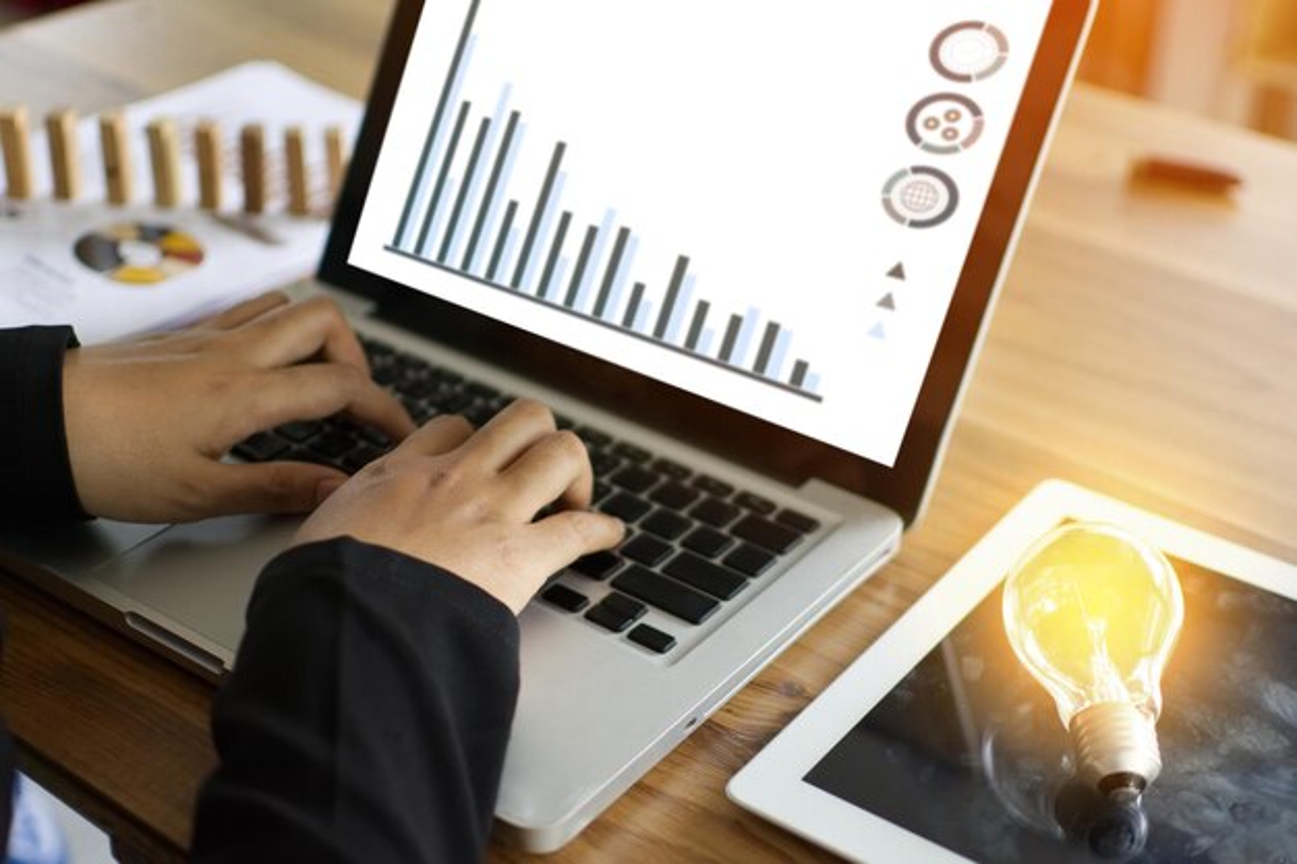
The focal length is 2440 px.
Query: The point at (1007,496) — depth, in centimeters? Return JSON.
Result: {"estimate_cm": 102.2}
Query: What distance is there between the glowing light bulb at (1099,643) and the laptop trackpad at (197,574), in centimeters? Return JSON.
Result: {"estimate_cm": 33.6}
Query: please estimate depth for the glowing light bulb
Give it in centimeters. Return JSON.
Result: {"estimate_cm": 86.3}
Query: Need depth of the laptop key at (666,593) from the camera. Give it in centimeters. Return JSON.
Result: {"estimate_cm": 91.6}
